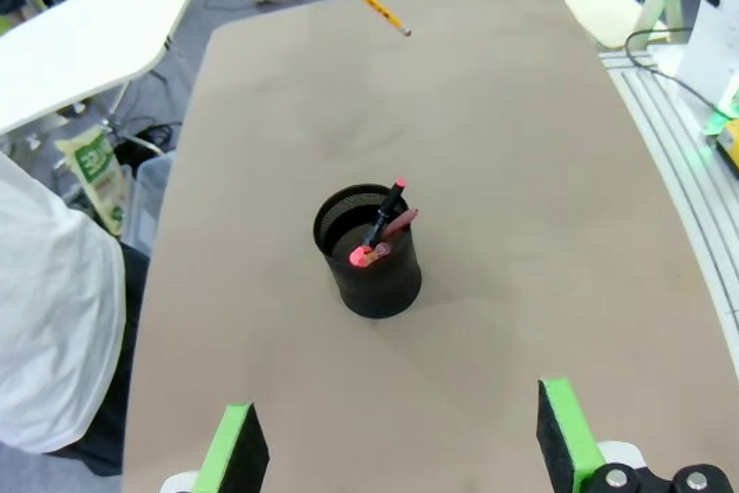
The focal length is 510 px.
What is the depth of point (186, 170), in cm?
62.6
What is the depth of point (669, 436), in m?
0.382
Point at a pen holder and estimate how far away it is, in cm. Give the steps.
Location: (378, 290)
Edges: (341, 190), (398, 312)
Span in the image = √((398 − 341)² + (312 − 190)²) = 135 px
Physical span ≈ 12.4 cm
Depth = focal length × physical span / span in the image = 510 × 12.4 / 135 = 46.8 cm
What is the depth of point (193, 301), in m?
0.520
